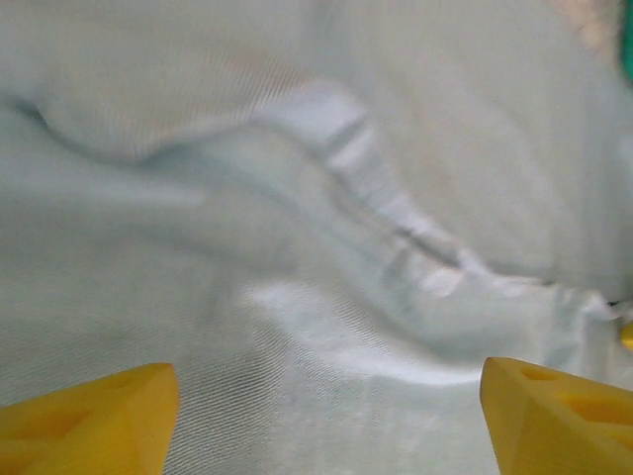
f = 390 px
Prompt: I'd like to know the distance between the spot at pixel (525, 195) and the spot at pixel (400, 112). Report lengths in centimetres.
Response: 14.0 centimetres

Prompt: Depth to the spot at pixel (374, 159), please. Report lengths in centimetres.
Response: 20.6 centimetres

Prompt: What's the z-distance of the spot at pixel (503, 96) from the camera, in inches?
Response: 11.0 inches

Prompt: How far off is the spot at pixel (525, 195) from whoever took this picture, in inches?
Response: 11.6 inches

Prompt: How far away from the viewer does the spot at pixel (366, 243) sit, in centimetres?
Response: 20.3 centimetres

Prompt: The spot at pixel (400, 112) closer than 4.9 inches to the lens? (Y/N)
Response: N

